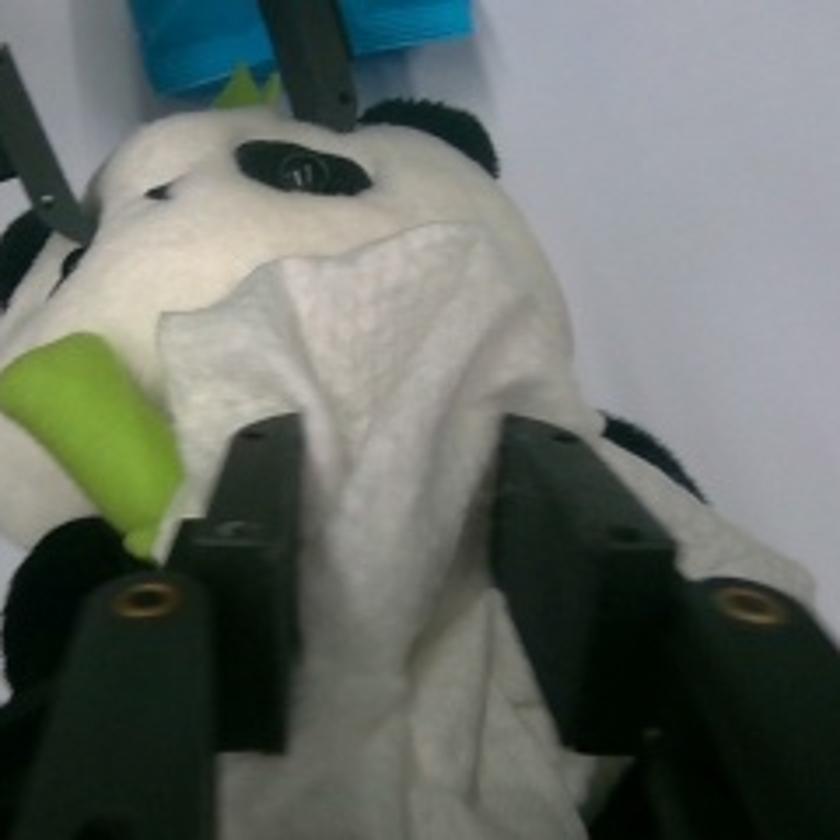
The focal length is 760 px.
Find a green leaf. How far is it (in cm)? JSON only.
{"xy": [92, 428], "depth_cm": 9.8}
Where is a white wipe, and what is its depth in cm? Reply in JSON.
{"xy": [379, 369], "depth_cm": 10.5}
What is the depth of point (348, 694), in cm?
8.7
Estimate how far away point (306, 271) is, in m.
0.111
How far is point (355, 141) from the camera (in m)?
0.165
